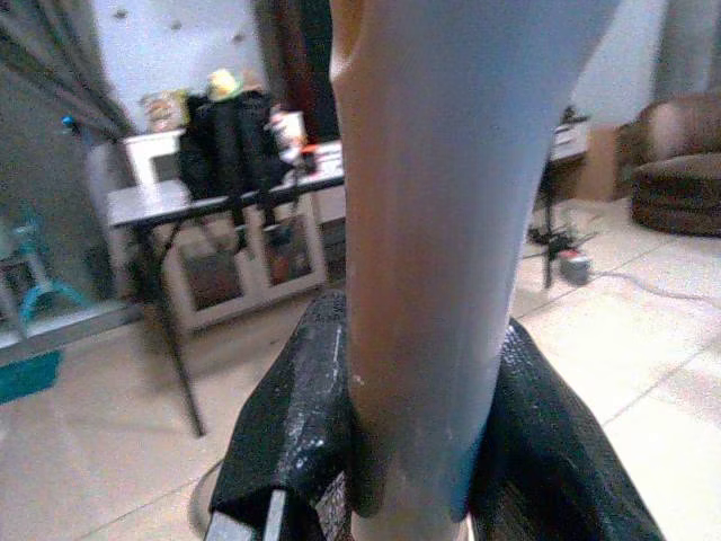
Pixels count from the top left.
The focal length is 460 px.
Check if the spot at (x=460, y=426) is closer to camera than the spot at (x=229, y=183).
Answer: yes
Determine the distance from the spot at (x=460, y=426) to the spot at (x=510, y=408). In m, please. Tell me briefly.
Answer: ~0.008 m
The spot at (x=371, y=457) — depth, in m? Tell me briefly.
Answer: That's 0.065 m.
distance the spot at (x=232, y=201) and the spot at (x=233, y=197)
In m, please. Tell me briefly.
Answer: approx 0.009 m
Of the spot at (x=233, y=197) and the spot at (x=510, y=408), is the latter farther from the camera?
Answer: no
depth of the spot at (x=332, y=331)
In m, please. Tell me briefly.
Answer: 0.069 m from the camera.
How far away does the spot at (x=232, y=201) sit from the point where this was shot, in m? Tell me briefly.
Answer: Maybe 1.062 m.
